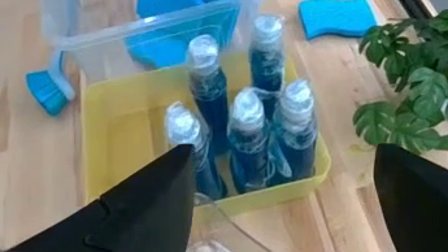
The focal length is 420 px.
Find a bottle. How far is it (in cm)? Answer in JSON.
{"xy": [187, 131], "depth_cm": 35.6}
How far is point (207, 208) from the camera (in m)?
0.429
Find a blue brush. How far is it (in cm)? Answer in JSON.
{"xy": [49, 86], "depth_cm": 55.3}
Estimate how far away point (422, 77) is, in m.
0.447
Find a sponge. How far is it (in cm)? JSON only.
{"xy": [331, 16], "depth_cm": 62.2}
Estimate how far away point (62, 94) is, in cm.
55.4
